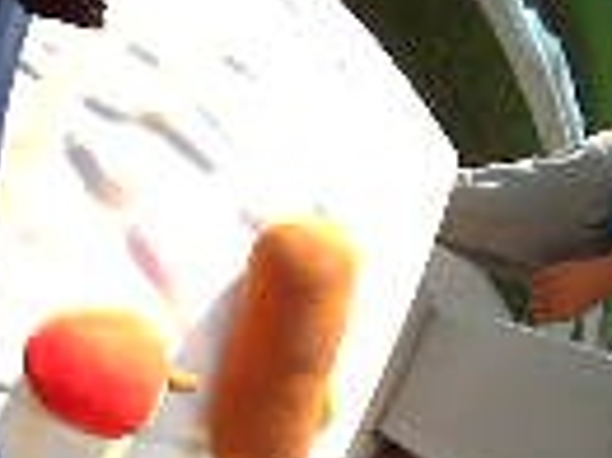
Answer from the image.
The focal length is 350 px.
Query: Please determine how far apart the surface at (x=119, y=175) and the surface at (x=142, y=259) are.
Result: Approximately 6 cm
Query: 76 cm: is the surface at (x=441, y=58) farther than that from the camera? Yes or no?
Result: Yes
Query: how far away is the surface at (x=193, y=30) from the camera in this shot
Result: Approximately 23 cm
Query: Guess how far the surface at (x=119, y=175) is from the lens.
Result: Approximately 20 cm
